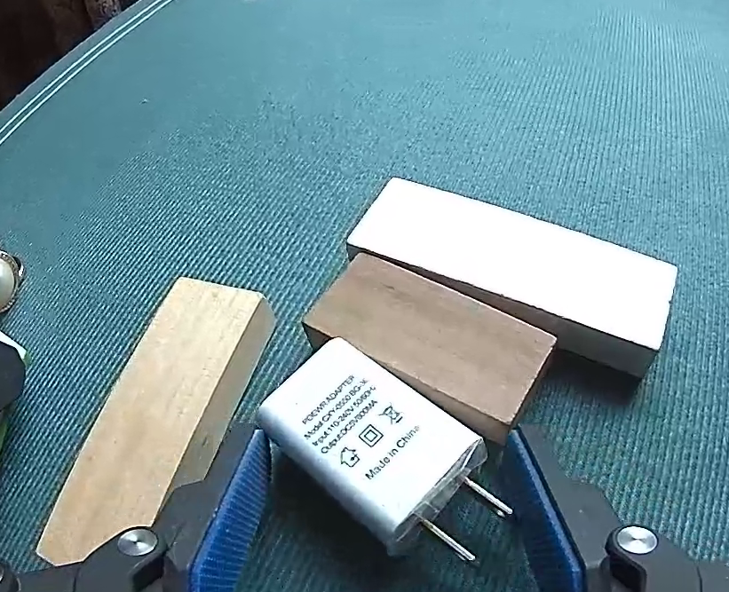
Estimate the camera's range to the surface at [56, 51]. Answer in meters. 0.696 meters
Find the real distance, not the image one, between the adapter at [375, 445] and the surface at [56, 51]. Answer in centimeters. 86.7 centimeters
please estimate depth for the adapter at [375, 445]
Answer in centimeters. 11.1 centimeters
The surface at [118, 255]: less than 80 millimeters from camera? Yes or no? no
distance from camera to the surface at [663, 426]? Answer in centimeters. 12.3 centimeters
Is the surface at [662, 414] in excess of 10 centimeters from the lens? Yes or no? yes
